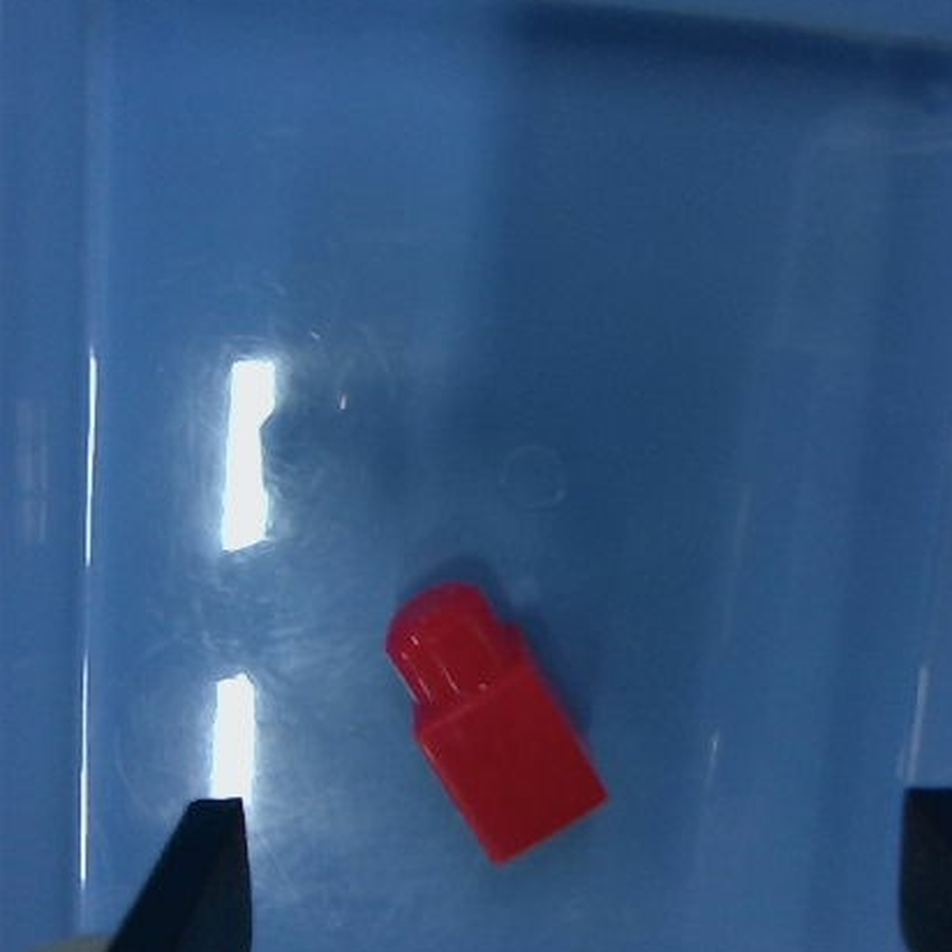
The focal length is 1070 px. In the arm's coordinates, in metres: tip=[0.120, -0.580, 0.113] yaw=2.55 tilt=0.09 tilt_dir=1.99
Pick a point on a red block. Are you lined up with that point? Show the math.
Red block: pixel (502, 745)
Going straight down, the gripper lands at: (508, 622)
Error right in the image ≈ -0.002 m
Error up in the image ≈ -0.026 m
Image right, in the arm's axes = (cos(yaw), sin(yaw)) = (cos(2.55), sin(2.55)) = (-0.830, 0.558)
Image up, in the arm's axes = (-sin(yaw), cos(yaw)) = (-0.558, -0.830)
Move = error right × image right + error up × image up = -0.002 × (-0.830, 0.558) + (-0.026) × (-0.558, -0.830) = (0.016, 0.020) m
Target = tip + move = (0.120, -0.580) + (0.016, 0.020) = (0.136, -0.560) m
Distance to move = √(0.016² + 0.020²) = 0.026 m
Lined up (within 0.02 m)? 0.026 ≥ 0.02, so no
